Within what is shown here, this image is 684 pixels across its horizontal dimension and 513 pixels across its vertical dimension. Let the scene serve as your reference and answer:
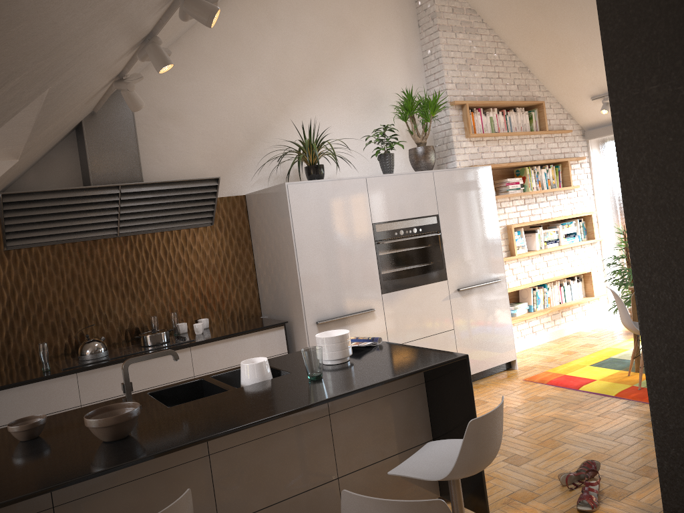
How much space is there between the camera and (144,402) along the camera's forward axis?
9.12ft

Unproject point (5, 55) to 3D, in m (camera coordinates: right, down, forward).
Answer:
(-0.67, -0.35, 1.18)

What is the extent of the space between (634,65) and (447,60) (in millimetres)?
5963

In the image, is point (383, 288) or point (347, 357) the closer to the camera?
point (347, 357)

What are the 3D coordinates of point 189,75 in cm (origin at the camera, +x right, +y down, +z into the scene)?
(-129, -131, 499)

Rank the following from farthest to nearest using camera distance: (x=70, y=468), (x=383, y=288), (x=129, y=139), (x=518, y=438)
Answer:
(x=383, y=288), (x=129, y=139), (x=518, y=438), (x=70, y=468)

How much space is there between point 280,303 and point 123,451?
9.01 feet

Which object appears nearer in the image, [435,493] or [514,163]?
[435,493]

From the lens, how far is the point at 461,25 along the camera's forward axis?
6340 millimetres

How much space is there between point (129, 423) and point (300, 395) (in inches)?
27.4

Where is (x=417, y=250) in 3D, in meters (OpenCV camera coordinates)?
(0.66, 0.16, 5.18)

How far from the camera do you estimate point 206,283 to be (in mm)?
4954

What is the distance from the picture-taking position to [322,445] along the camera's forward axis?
110 inches

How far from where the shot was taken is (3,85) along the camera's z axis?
138cm

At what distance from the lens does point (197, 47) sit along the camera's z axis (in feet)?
16.6

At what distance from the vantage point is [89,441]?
2.30 metres

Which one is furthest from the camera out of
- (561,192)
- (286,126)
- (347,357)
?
(561,192)

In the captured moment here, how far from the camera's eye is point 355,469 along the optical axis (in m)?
2.88

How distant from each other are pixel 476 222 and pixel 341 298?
5.42 feet

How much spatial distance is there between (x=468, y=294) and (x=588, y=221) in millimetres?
2679

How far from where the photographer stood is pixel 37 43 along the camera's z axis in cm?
130

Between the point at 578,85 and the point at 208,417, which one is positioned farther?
the point at 578,85

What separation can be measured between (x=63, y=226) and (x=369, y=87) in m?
3.20
